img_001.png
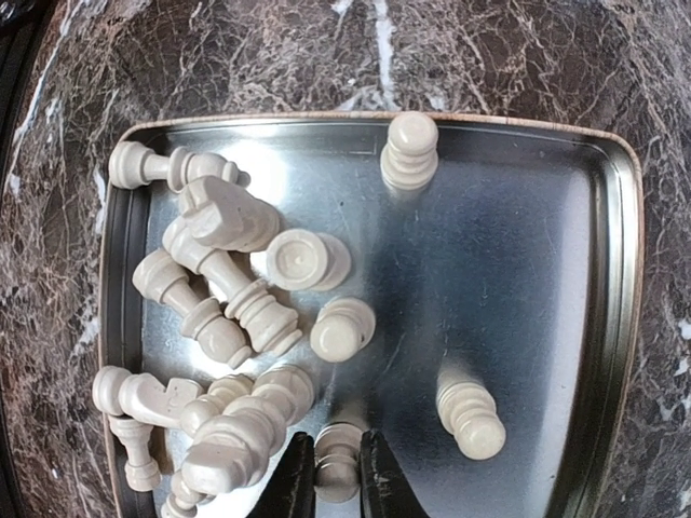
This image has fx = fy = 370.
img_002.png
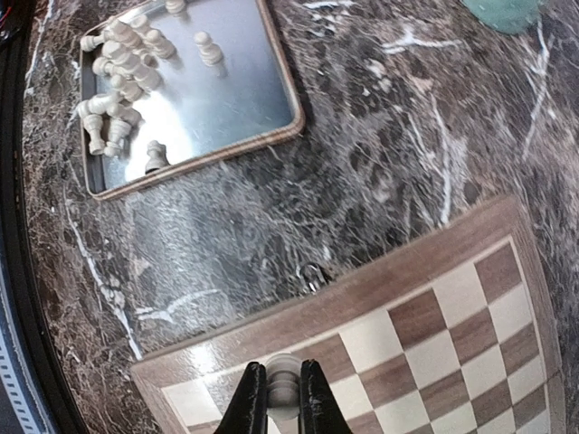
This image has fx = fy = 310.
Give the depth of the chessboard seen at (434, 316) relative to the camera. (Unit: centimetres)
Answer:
16.3 centimeters
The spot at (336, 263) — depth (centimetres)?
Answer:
19.6 centimeters
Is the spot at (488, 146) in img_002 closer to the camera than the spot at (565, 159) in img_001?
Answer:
no
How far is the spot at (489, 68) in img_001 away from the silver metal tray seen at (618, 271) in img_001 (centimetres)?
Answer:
7.6 centimeters
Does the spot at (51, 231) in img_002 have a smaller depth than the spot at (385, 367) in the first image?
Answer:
no
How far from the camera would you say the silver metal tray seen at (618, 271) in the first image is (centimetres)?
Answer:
9.0 centimeters
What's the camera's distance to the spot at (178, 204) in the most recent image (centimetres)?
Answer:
20.9 centimeters
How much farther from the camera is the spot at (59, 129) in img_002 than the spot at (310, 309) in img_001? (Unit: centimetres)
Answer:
12.0 centimeters
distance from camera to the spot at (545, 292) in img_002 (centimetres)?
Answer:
15.3 centimeters
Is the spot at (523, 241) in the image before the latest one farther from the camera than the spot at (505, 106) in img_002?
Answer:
no
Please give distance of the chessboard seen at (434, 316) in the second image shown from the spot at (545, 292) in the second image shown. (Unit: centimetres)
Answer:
8.9 centimeters
